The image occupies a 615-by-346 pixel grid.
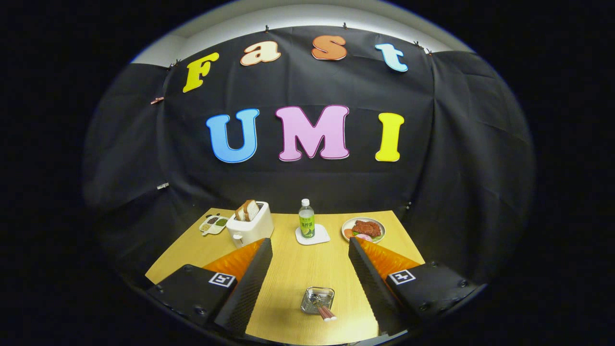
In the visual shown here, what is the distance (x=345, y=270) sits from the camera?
43.3 cm

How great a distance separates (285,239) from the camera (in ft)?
2.091

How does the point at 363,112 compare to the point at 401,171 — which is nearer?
the point at 363,112

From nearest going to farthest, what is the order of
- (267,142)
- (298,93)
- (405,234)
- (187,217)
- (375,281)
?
(375,281), (405,234), (298,93), (267,142), (187,217)

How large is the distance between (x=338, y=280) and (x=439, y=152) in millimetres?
853

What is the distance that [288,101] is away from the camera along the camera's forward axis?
638mm

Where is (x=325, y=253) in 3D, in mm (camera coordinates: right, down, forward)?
(58, 317, 532)

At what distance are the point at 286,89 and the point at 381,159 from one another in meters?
0.605

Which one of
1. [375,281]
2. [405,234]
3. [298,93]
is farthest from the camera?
[298,93]

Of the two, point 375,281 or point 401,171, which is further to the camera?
point 401,171

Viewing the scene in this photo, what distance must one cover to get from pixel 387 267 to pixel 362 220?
648 millimetres

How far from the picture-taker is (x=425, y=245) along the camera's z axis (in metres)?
0.737

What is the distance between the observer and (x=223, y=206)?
87.5 centimetres

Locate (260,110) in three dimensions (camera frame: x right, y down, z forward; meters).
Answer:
(-0.240, -0.374, 0.656)

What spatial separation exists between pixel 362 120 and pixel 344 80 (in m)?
0.245

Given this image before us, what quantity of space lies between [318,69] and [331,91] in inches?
5.96

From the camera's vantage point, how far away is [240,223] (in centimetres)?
50.4

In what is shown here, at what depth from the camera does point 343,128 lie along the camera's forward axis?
2.236 feet

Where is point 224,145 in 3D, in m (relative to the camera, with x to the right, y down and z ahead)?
(-0.454, -0.202, 0.723)

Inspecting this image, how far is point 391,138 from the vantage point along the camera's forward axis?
690mm

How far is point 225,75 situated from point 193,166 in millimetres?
647

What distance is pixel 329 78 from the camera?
0.587 m

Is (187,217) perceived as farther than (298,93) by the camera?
Yes
